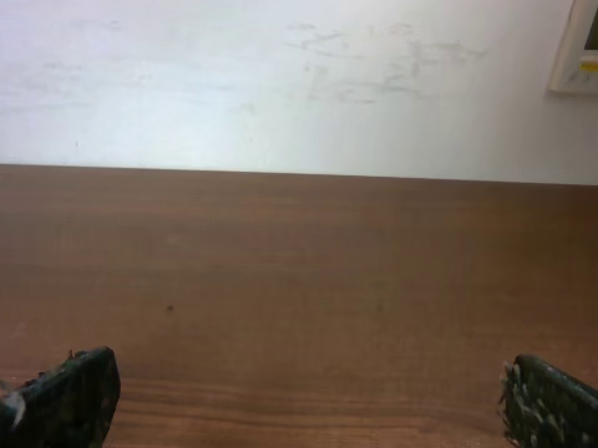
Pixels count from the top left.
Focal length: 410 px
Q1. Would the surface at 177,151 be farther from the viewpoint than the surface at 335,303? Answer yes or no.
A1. Yes.

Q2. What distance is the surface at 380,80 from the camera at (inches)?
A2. About 21.7 inches.

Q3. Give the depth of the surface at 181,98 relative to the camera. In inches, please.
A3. About 22.7 inches.

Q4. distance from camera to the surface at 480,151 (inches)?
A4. About 23.5 inches.

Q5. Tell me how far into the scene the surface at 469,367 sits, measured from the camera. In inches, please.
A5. About 12.1 inches.

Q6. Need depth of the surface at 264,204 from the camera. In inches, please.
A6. About 21.1 inches.

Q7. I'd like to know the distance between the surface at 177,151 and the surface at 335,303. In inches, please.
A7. About 14.7 inches.

